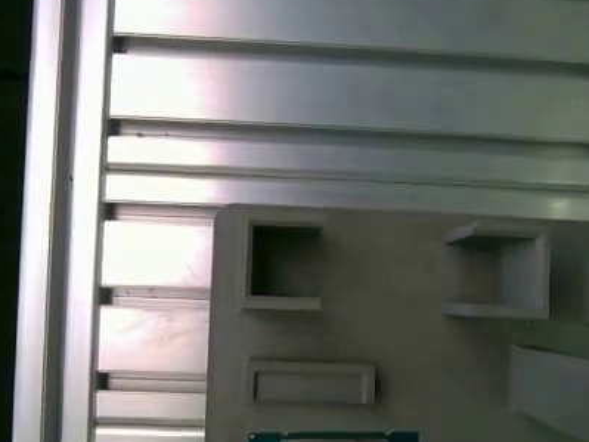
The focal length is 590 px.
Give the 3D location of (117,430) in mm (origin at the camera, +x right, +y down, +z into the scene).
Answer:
(-83, 98, 266)

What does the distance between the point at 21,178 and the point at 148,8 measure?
0.936 metres

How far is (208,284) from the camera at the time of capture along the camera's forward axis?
0.905 feet

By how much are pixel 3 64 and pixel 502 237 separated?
113.9cm

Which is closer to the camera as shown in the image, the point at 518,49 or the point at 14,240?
the point at 518,49

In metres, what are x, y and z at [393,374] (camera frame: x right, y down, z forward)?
(0.046, 0.071, 0.267)

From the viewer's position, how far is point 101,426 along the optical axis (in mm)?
266

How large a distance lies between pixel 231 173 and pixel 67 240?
0.083 meters

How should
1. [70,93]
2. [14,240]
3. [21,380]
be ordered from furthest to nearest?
1. [14,240]
2. [70,93]
3. [21,380]

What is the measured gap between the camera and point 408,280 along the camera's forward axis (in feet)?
0.896

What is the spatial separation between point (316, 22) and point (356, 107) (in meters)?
0.045

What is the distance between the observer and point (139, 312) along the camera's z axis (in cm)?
27.3

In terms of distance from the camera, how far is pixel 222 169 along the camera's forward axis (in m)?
0.284

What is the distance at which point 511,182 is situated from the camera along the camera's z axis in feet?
0.948

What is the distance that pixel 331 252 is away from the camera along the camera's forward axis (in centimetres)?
27.3

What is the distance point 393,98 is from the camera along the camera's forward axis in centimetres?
29.1

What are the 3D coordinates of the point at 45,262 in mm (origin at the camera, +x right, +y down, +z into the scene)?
(-116, 19, 272)

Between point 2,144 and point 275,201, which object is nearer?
point 275,201

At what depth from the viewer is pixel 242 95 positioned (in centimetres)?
28.8

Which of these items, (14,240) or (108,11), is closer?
(108,11)

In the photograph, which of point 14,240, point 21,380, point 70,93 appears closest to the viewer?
point 21,380

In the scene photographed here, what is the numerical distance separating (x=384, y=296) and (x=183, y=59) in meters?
0.148

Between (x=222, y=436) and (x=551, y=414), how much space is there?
0.143m
